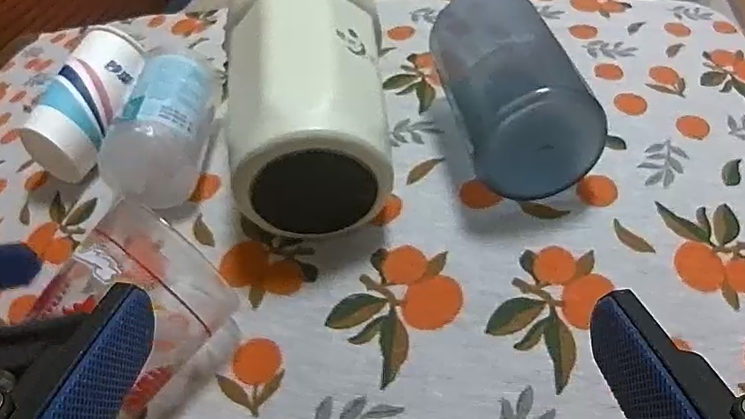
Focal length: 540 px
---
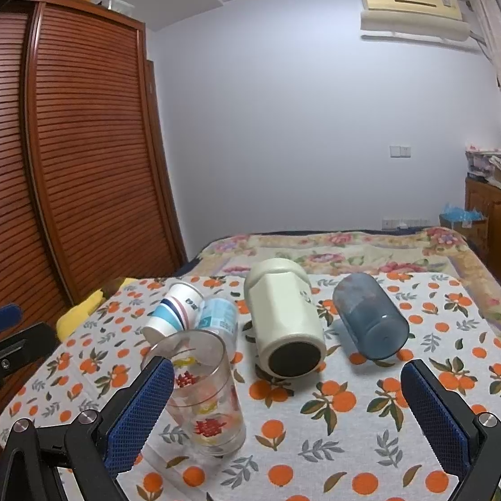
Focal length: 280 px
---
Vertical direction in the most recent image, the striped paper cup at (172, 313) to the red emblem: down.
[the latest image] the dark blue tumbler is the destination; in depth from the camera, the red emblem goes farther
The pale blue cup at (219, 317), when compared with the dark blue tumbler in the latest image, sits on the left.
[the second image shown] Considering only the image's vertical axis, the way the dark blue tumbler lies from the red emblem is up.
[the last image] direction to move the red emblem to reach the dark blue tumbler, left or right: right
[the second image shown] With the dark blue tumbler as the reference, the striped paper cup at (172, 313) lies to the left in the picture.
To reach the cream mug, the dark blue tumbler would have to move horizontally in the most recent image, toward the left.
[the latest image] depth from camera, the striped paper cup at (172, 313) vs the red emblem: farther
